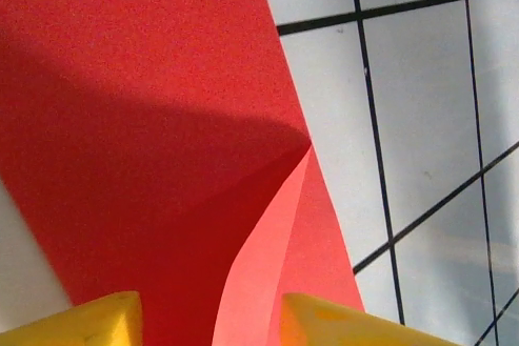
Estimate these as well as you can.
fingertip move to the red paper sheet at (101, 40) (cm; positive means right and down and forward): -2.7, -5.3, +3.8
